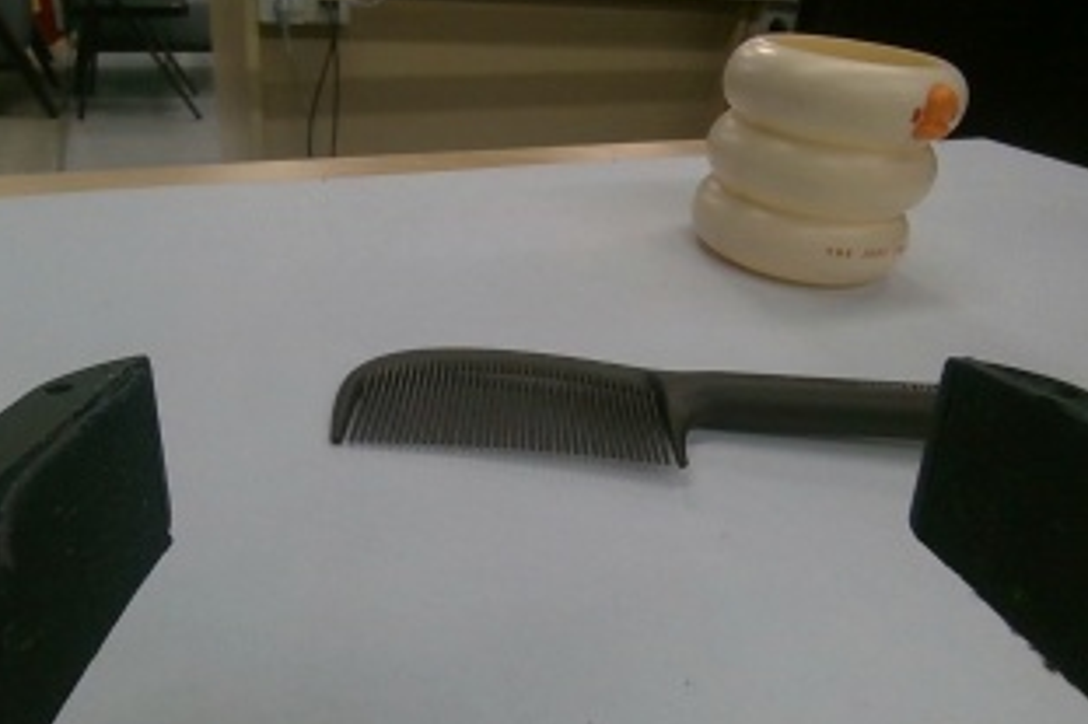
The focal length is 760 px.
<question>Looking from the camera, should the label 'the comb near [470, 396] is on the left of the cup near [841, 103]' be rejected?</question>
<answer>No.</answer>
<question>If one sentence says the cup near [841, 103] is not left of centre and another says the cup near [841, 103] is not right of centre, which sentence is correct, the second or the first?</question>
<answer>The first.</answer>
